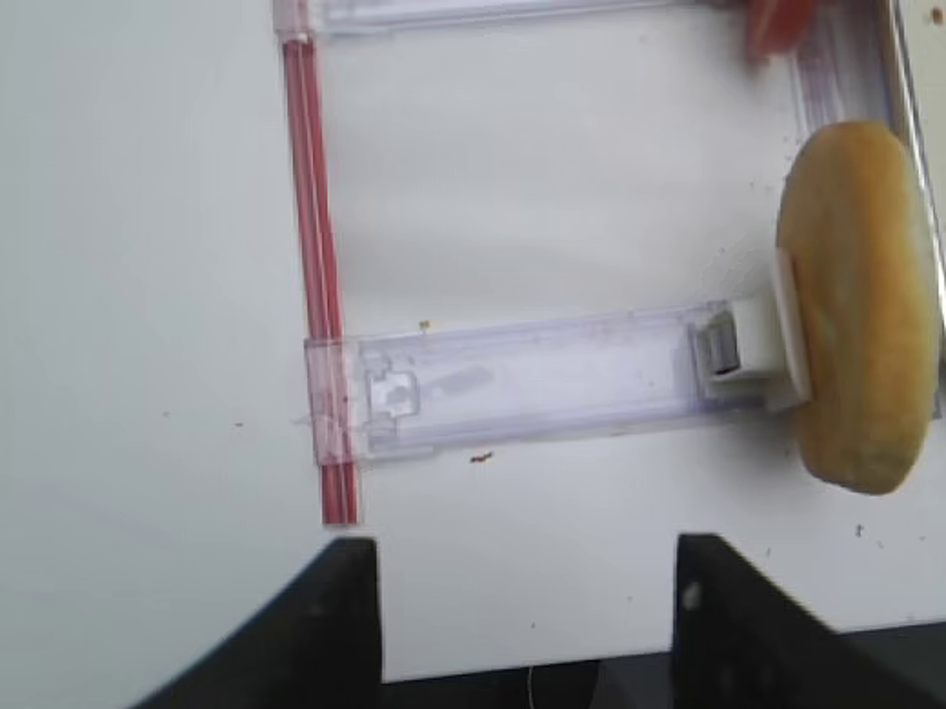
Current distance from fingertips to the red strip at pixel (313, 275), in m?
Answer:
approx. 0.187 meters
